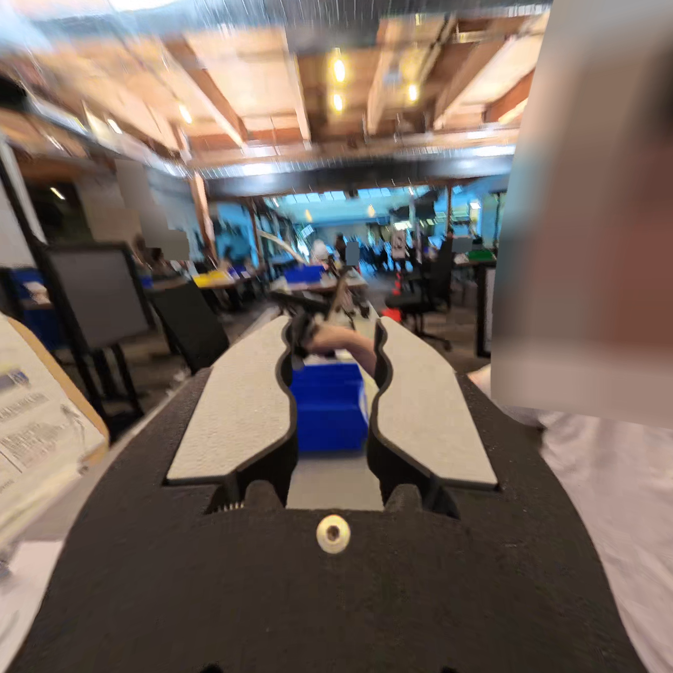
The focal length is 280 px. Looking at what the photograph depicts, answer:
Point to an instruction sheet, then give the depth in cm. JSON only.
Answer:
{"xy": [36, 419], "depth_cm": 34.1}

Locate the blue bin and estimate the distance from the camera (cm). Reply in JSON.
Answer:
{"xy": [327, 411], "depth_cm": 51.6}

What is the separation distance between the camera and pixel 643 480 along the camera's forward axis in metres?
0.266

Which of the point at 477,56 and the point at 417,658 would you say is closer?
the point at 417,658

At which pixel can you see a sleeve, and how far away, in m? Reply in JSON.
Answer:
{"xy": [600, 510], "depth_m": 0.298}

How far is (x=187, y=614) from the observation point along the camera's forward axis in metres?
0.040

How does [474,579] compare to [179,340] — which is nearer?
[474,579]

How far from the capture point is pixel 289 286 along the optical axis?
7.453 ft

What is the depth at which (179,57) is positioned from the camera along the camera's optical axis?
10.033 ft

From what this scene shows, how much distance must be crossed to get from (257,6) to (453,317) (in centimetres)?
355.1

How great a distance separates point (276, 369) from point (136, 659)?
2.55 inches

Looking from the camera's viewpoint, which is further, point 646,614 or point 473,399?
point 646,614

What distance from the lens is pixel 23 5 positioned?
1729mm

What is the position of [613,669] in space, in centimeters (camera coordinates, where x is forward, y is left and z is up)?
(3.9, -3.9, -4.6)

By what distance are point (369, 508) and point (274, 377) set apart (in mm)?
426

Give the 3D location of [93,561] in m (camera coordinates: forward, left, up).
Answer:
(0.049, 0.042, -0.039)

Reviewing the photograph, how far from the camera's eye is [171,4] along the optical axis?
1.789 metres

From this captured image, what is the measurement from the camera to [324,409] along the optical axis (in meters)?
0.518

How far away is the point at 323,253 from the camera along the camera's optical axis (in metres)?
3.081

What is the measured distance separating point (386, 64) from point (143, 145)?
393.8 centimetres
